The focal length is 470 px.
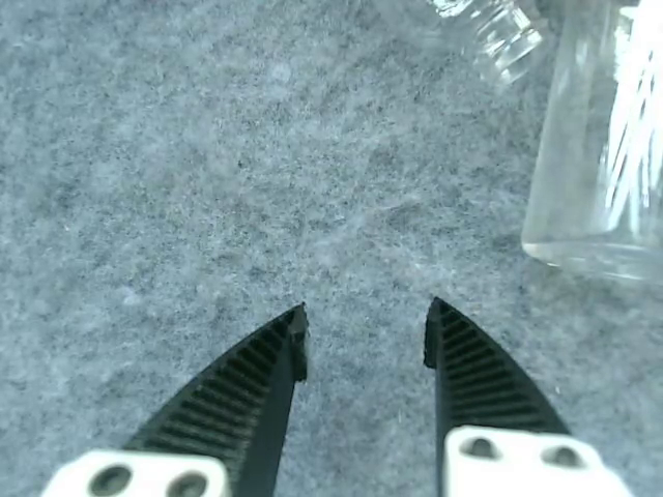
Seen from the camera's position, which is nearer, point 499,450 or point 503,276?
point 499,450

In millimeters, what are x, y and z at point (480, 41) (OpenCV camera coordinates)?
(44, -61, 138)

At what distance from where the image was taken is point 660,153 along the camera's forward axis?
0.126 meters

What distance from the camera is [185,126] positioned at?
15.1 cm

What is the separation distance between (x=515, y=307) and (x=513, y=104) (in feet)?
0.190

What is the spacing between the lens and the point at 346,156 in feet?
0.464

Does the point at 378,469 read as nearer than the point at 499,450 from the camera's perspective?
No

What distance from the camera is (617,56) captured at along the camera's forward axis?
13.1cm

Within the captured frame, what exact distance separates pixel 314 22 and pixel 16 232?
12.1 centimetres

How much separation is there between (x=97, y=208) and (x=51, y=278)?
2.8 cm

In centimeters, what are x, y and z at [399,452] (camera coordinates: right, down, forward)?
(1.9, 5.7, 13.2)

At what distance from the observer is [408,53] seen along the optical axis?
0.141 m

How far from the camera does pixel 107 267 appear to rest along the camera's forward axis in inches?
5.94

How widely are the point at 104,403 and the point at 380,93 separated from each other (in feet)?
0.421

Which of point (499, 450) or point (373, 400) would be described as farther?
point (373, 400)

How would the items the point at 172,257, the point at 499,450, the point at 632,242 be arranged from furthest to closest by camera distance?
1. the point at 172,257
2. the point at 632,242
3. the point at 499,450

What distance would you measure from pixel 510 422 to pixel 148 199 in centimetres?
12.3

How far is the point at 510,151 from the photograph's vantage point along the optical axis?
13.4 centimetres

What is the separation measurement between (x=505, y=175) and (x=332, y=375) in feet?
0.249

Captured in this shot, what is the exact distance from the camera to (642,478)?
0.121m

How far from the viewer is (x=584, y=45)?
13.3cm

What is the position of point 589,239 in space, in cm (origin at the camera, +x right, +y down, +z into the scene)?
(7.0, -0.2, 12.8)

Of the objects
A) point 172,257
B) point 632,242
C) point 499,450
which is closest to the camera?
point 499,450
